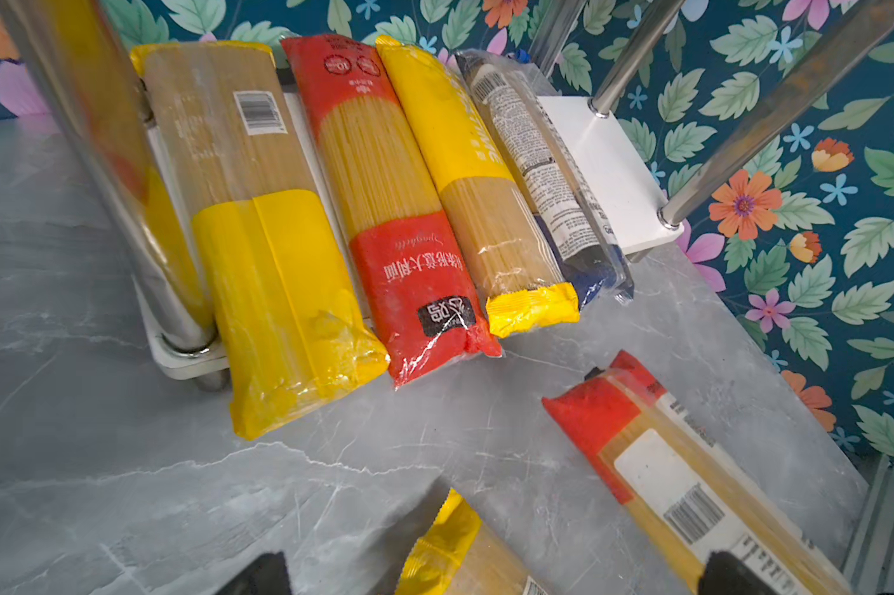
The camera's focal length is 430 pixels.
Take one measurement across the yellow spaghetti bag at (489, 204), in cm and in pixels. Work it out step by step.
Actual size ≈ 25.2 cm
Opposite edges: (428, 53), (539, 327)
Size in the image = √((539 - 428)² + (327 - 53)²) = 296 px
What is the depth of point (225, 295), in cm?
23.3
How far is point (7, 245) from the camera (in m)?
0.28
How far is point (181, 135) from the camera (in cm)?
26.3
